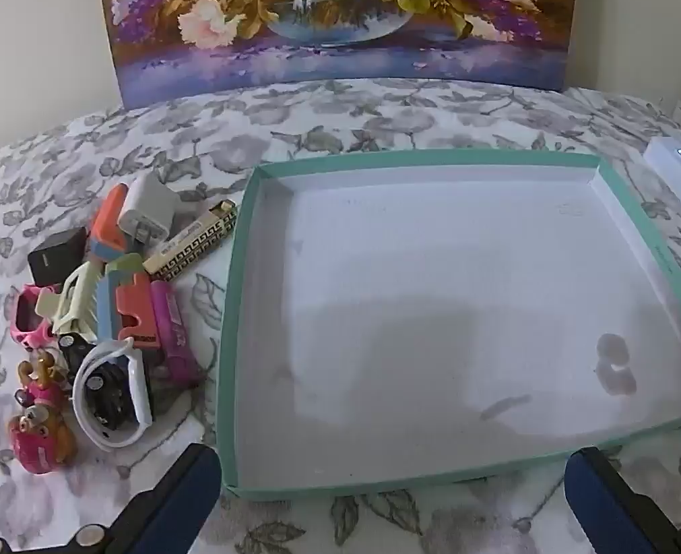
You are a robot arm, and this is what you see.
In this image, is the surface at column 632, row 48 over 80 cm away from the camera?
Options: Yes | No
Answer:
No
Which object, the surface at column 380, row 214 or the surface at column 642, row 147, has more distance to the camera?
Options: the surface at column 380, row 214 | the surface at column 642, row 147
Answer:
the surface at column 642, row 147
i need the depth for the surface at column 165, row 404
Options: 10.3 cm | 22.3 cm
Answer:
22.3 cm
